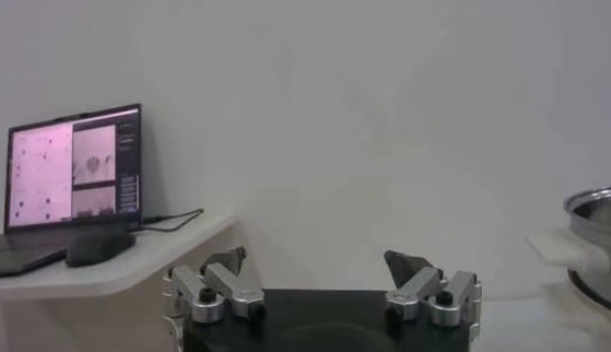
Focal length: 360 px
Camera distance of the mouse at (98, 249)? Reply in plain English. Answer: Around 19.3 in.
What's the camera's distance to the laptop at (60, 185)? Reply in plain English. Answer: 30.7 in.
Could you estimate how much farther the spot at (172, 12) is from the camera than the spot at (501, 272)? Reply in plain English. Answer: My estimate is 4.2 in.
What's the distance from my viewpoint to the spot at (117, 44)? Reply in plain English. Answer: Roughly 30.5 in from the viewpoint.
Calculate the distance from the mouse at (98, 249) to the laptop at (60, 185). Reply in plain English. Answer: 15.4 in
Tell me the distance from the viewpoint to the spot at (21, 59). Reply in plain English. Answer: I'd say 32.9 in.
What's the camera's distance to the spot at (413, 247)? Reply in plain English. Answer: Close to 26.1 in.
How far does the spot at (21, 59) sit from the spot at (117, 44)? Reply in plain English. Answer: Around 10.7 in.
